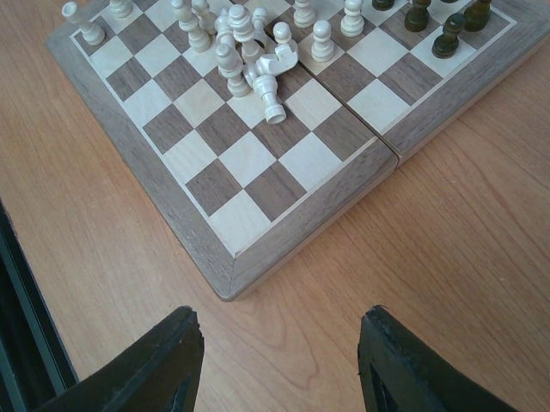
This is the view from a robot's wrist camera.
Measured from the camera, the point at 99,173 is 28 cm away.
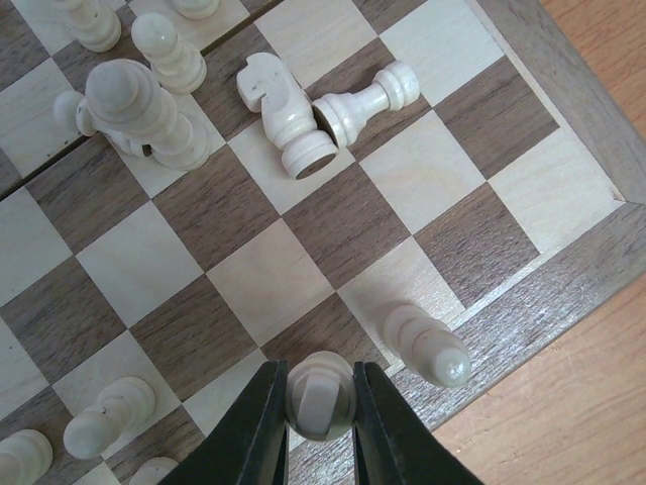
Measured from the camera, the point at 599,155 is 13 cm away.
